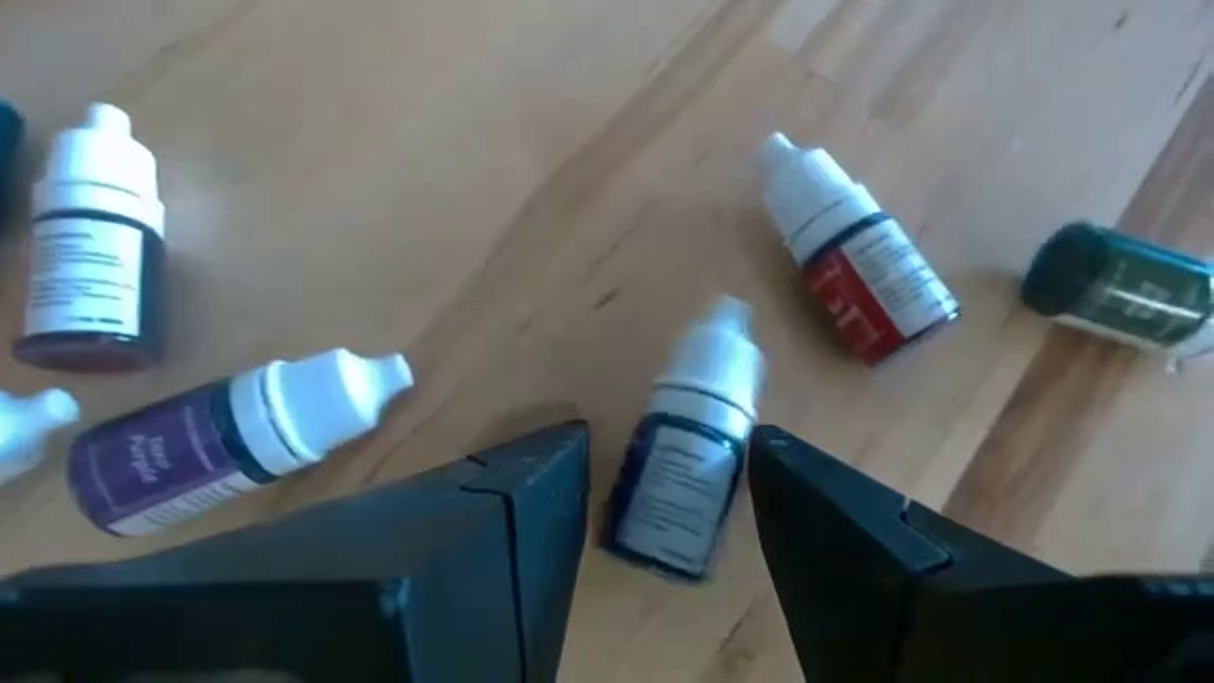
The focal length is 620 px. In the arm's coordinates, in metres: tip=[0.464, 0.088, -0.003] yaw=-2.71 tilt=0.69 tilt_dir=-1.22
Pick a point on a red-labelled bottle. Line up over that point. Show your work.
Red-labelled bottle: at (864, 266)
Where the gripper would land: (676, 449)
Error right in the picture ~ 0.031 m
Error up in the picture ~ 0.030 m
Picture right, in the arm's axes = (cos(yaw), sin(yaw)) = (cos(-2.71), sin(-2.71)) = (-0.908, -0.418)
Picture up, in the arm's axes = (-sin(yaw), cos(yaw)) = (0.418, -0.908)
Move = error right * picture right + error up * picture up = 0.031 * (-0.908, -0.418) + 0.030 * (0.418, -0.908) = (-0.016, -0.040) m
New position = tip + move = (0.464, 0.088) + (-0.016, -0.040) = (0.448, 0.048) m
Distance to move = sqrt((-0.016)**2 + (-0.040)**2) = 0.043 m
Lined up before the move (within 0.02 m)? 0.043 >= 0.02, so no
